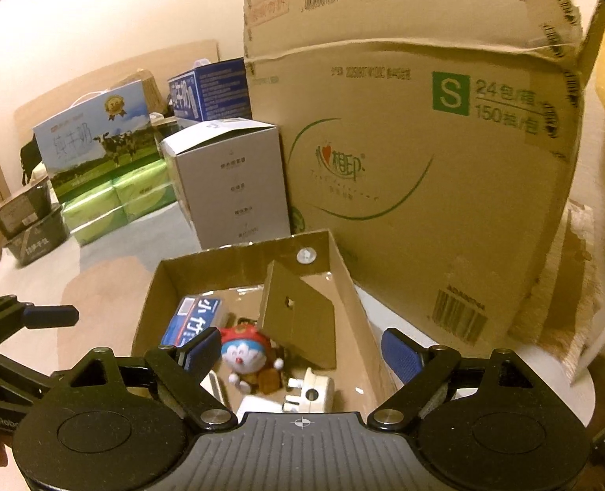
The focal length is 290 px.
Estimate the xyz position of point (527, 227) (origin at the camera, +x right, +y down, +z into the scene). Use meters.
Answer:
(0.149, -0.014, 0.153)

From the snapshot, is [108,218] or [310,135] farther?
[108,218]

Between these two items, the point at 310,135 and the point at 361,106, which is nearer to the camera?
the point at 361,106

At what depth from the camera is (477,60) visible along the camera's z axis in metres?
0.132

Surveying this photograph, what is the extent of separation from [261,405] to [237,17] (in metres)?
1.830

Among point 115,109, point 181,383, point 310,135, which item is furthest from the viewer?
point 115,109

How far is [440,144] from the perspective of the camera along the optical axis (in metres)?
0.186

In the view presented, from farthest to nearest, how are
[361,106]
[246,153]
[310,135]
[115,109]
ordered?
[115,109] > [246,153] > [310,135] > [361,106]

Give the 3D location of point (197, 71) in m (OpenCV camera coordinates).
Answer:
(-0.155, -0.264, 0.367)

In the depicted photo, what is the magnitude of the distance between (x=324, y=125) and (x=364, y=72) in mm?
79

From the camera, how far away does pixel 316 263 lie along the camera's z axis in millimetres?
370

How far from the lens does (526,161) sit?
0.451 ft

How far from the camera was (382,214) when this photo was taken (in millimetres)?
269

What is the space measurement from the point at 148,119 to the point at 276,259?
0.474 m

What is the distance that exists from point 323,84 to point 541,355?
1.194 ft

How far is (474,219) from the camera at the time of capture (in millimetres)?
188

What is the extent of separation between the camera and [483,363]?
0.251 feet

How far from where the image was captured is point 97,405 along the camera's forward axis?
49 millimetres

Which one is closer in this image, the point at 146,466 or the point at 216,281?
the point at 146,466

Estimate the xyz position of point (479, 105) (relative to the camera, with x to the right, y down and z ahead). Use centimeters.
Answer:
(11.2, -9.1, 14.8)

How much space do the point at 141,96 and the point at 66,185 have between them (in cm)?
26.1

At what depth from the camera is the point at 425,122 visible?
187 mm

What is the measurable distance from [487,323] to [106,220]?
0.674m
